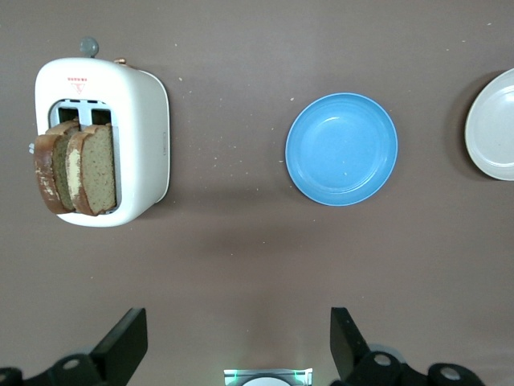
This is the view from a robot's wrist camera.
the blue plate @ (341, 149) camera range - 22 in
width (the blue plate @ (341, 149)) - 8 in
